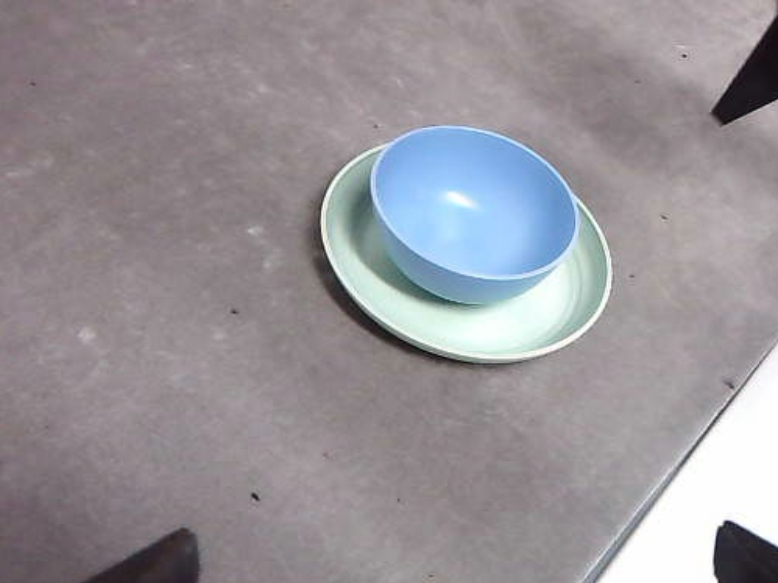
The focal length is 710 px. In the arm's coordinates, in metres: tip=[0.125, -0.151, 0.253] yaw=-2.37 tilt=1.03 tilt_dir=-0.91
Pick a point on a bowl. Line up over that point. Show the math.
Bowl: pixel (474, 209)
Spot straight below the gripper: below the image
Error right in the image ≈ 0.050 m
Error up in the image ≈ 0.360 m
Image right, in the arm's axes = (cos(yaw), sin(yaw)) = (cos(-2.37), sin(-2.37)) = (-0.717, -0.697)
Image up, in the arm's axes = (-sin(yaw), cos(yaw)) = (0.697, -0.717)
Move = error right × image right + error up × image up = 0.050 × (-0.717, -0.697) + 0.360 × (0.697, -0.717) = (0.215, -0.293) m
Goal = tip + move = (0.125, -0.151) + (0.215, -0.293) = (0.340, -0.444) m
Length of the move = √(0.215² + (-0.293)²) = 0.363 m
Lined up before the move (within 0.02 m)? 0.363 ≥ 0.02, so no
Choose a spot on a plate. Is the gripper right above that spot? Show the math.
Plate: pixel (566, 314)
Spot straight below the gripper: below the image
Error right in the image ≈ 0.115 m
Error up in the image ≈ 0.277 m
Image right, in the arm's axes = (cos(yaw), sin(yaw)) = (cos(-2.37), sin(-2.37)) = (-0.717, -0.697)
Image up, in the arm's axes = (-sin(yaw), cos(yaw)) = (0.697, -0.717)
Move = error right × image right + error up × image up = 0.115 × (-0.717, -0.697) + 0.277 × (0.697, -0.717) = (0.111, -0.279) m
Goal = tip + move = (0.125, -0.151) + (0.111, -0.279) = (0.236, -0.430) m
Length of the move = √(0.111² + (-0.279)²) = 0.300 m
Lined up (within 0.02 m)? 0.300 ≥ 0.02, so no
